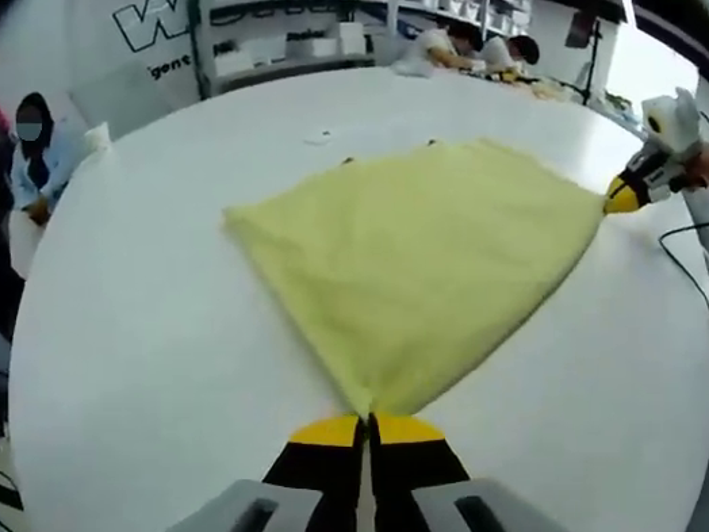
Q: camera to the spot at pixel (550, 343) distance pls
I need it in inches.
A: around 5.8 inches
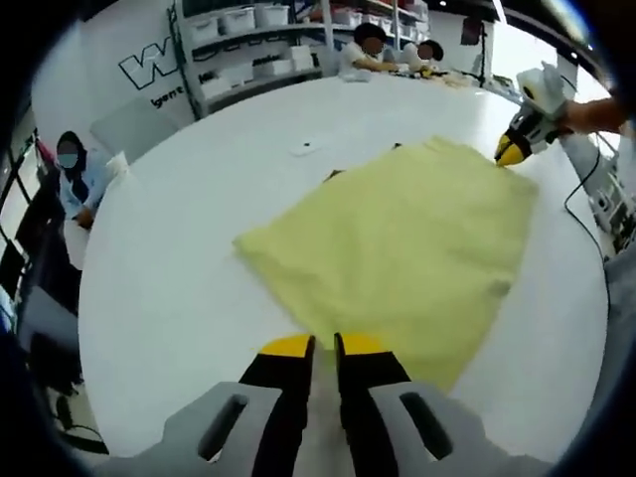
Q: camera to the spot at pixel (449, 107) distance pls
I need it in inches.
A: around 18.1 inches
